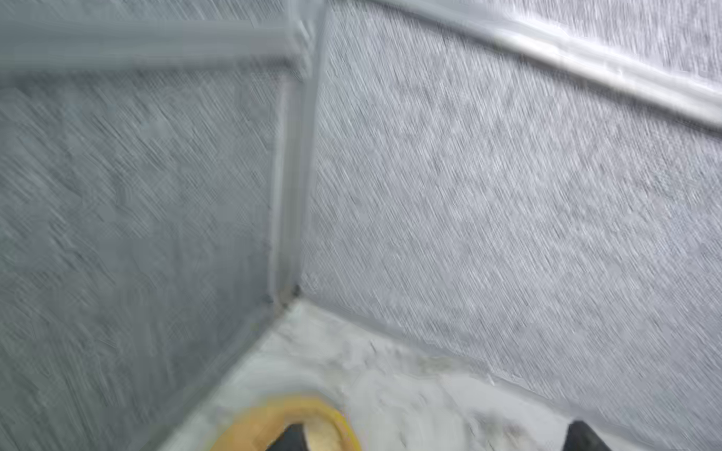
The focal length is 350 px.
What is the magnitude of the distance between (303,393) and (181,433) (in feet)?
0.438

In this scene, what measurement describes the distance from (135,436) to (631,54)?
69.7 cm

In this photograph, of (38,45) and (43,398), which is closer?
(38,45)

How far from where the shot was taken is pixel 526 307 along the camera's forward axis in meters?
0.502

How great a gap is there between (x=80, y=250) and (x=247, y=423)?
21.3cm

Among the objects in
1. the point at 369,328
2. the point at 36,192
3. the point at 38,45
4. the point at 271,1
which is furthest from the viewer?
the point at 369,328

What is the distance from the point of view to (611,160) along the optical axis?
0.386 metres

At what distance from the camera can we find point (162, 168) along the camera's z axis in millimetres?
393

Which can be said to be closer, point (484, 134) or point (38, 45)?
point (38, 45)

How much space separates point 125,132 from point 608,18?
18.95 inches

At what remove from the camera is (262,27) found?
41.5 centimetres

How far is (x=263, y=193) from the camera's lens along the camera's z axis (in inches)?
21.18

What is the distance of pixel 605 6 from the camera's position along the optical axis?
344 mm

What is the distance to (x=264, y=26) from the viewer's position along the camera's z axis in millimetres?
416

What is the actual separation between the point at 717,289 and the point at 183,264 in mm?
672

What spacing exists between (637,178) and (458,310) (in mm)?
310

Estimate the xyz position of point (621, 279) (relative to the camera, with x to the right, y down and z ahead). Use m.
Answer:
(0.360, 0.071, 0.429)

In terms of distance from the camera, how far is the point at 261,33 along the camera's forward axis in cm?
41.2

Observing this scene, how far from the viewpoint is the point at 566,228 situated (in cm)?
43.6

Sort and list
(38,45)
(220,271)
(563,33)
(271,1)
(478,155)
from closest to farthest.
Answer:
(38,45) → (563,33) → (271,1) → (478,155) → (220,271)

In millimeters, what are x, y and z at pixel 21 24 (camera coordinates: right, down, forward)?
(-195, -110, 255)

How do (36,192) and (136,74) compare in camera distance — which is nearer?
(36,192)

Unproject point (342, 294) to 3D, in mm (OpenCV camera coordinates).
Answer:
(-27, 114, 632)
